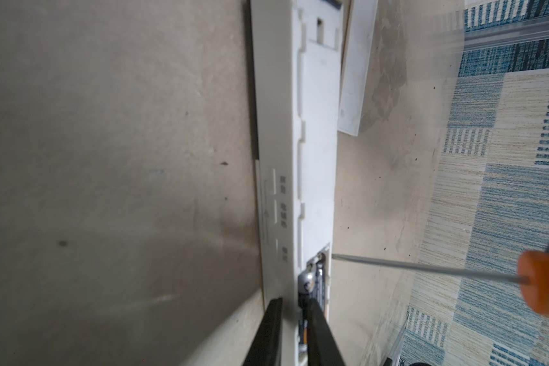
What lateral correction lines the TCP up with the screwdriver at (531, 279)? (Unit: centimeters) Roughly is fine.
right: 9
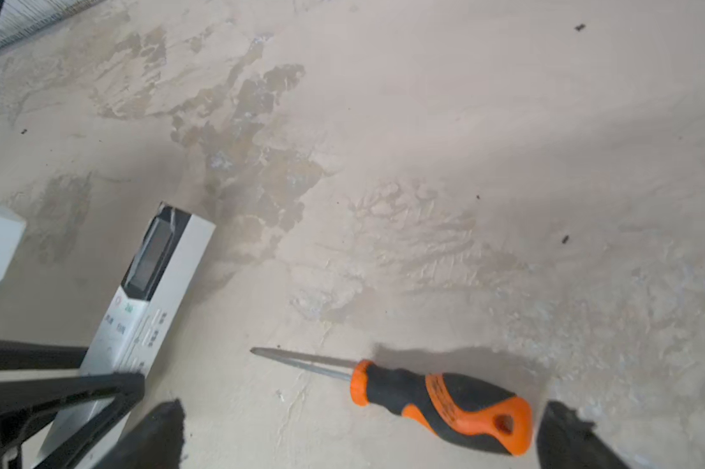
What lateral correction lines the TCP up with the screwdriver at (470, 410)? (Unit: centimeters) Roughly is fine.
right: 5
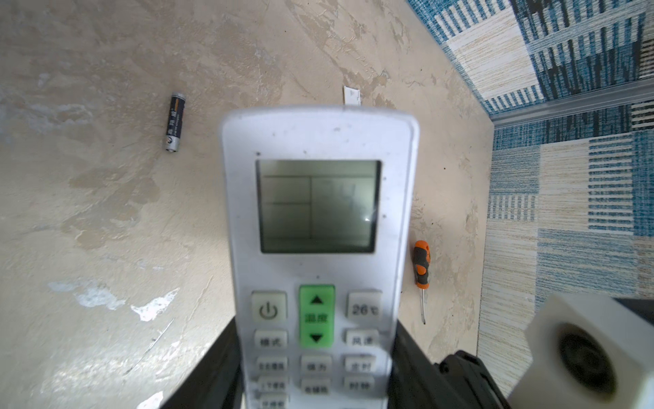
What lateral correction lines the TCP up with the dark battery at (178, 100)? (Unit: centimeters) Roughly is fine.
left: 10
